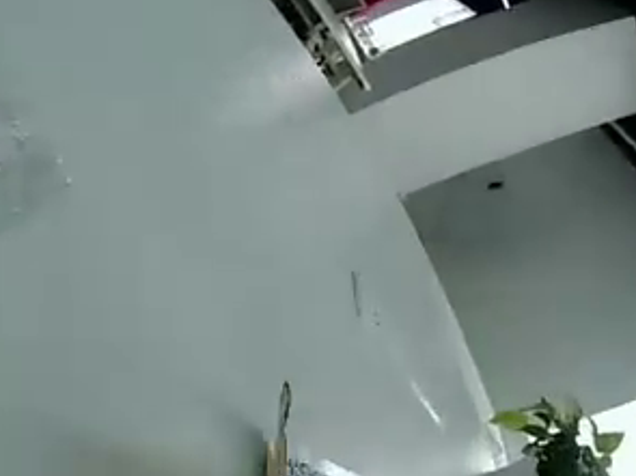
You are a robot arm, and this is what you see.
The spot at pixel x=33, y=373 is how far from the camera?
It's roughly 4.1in from the lens.
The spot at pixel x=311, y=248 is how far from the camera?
It's roughly 13.9in from the lens.
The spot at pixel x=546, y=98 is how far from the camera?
It's roughly 95.6in from the lens.
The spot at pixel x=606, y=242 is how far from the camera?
It's roughly 105.4in from the lens.
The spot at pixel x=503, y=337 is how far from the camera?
It's roughly 103.2in from the lens.
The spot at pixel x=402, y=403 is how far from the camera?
It's roughly 16.5in from the lens.
